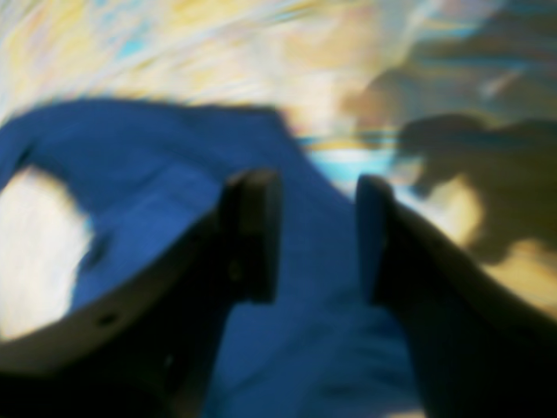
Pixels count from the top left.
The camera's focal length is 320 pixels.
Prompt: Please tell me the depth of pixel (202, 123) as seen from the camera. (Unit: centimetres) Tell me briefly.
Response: In camera coordinates, pixel (202, 123) has a depth of 24.5 centimetres.

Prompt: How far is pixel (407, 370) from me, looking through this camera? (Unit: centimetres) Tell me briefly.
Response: Pixel (407, 370) lies at roughly 18.1 centimetres from the camera.

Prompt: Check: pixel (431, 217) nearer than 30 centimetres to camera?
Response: Yes

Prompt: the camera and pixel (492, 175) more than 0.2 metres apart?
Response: No

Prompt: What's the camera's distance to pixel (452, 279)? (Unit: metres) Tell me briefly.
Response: Pixel (452, 279) appears at a camera distance of 0.063 metres.

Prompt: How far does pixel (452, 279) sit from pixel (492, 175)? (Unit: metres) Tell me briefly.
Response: The Euclidean distance from pixel (492, 175) to pixel (452, 279) measures 0.100 metres.

